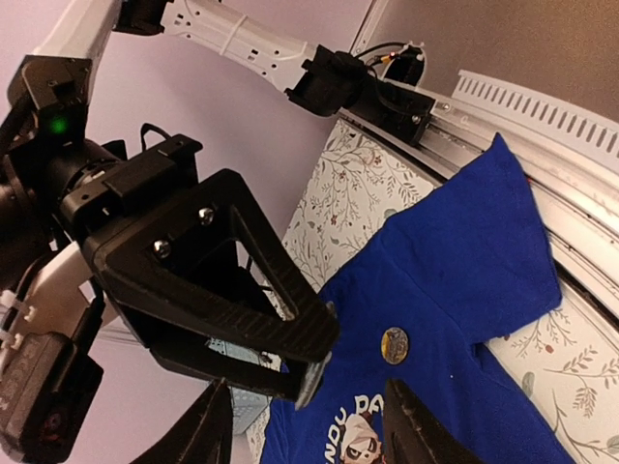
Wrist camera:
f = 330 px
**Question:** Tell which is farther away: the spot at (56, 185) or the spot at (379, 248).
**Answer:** The more distant is the spot at (379, 248).

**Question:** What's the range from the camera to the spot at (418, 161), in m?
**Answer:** I'd say 0.41 m.

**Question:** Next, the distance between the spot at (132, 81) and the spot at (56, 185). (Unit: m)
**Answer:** Looks like 0.47 m.

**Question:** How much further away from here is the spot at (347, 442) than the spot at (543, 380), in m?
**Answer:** Looks like 0.17 m.

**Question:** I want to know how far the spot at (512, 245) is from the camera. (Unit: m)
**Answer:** Roughly 0.25 m from the viewpoint.

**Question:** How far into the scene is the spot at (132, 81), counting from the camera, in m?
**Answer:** Depth: 0.51 m.

